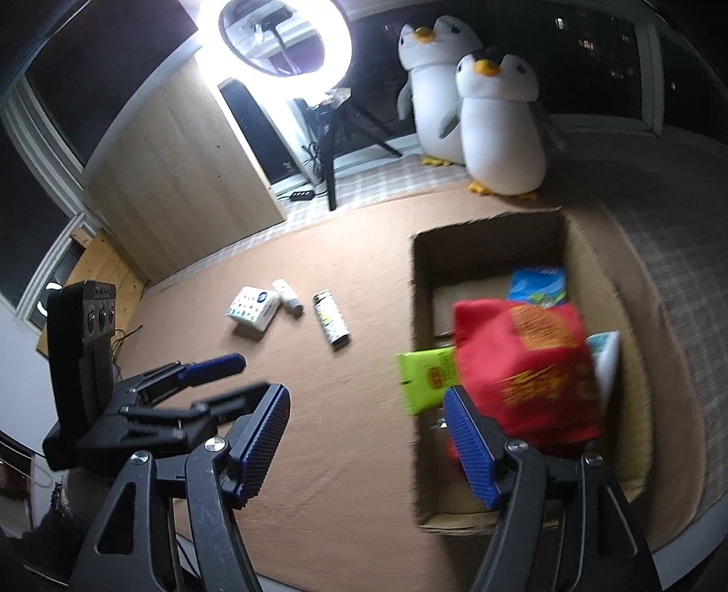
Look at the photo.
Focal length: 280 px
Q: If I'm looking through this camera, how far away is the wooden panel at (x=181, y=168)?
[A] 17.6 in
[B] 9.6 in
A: A
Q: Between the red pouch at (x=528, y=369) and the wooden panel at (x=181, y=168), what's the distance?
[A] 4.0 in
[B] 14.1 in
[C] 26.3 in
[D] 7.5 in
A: C
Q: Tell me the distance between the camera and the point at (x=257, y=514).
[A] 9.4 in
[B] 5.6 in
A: A
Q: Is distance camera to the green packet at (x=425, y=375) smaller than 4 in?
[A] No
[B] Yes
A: A
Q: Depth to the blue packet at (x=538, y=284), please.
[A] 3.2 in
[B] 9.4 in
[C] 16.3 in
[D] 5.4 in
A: B
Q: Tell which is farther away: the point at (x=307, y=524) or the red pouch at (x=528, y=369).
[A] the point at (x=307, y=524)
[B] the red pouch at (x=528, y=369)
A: A
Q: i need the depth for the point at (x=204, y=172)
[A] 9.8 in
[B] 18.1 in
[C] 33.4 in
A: B
